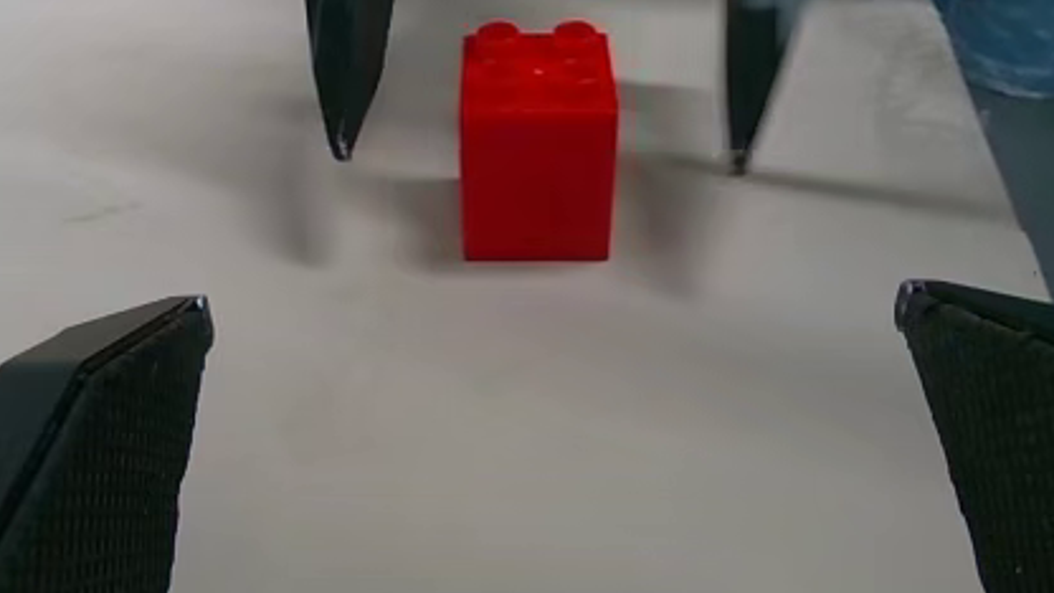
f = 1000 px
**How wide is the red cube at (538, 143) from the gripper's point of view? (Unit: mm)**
Around 30 mm, I'd say.

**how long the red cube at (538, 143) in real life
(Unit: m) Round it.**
Somewhere around 0.05 m.

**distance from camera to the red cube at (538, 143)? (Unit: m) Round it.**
About 0.19 m from the camera.

